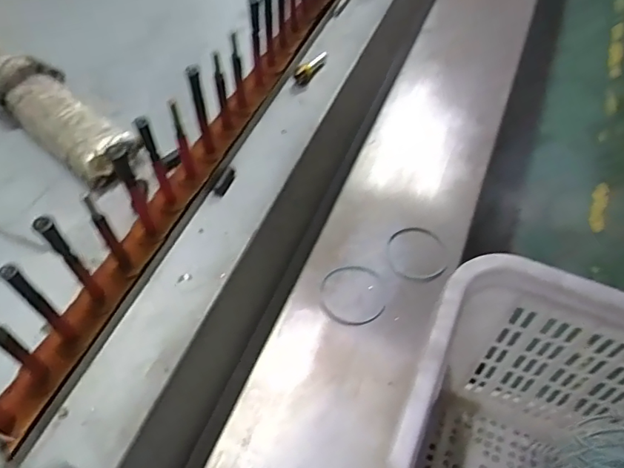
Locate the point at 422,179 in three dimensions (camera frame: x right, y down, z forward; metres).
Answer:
(0.203, -0.101, 0.924)

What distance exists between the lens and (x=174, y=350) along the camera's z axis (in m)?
0.583

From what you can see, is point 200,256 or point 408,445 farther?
point 200,256

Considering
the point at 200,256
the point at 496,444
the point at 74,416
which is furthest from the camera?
the point at 496,444

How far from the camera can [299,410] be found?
2.321 ft

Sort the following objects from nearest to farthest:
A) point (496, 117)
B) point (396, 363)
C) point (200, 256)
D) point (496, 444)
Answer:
point (200, 256) < point (396, 363) < point (496, 444) < point (496, 117)

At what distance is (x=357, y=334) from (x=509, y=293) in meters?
0.237

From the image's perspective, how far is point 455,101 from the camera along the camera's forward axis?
990 millimetres

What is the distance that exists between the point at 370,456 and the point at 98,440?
0.343 meters

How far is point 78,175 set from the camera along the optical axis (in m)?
0.702

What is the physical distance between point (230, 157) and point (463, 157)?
1.472ft

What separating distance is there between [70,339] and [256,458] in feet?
0.947

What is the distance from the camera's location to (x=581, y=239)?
134.6cm

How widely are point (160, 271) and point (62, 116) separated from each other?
273 millimetres

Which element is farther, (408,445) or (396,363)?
(396,363)

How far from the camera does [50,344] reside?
0.554 m

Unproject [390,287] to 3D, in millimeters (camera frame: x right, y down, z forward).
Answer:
(129, 87, 811)

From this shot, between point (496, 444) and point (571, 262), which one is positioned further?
point (571, 262)

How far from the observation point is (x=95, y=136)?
0.711 m

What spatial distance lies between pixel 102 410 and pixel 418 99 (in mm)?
786

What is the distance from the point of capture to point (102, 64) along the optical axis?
2.888 ft

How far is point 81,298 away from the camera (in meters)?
0.582

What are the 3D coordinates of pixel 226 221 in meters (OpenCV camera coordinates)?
(-0.113, -0.016, 0.676)
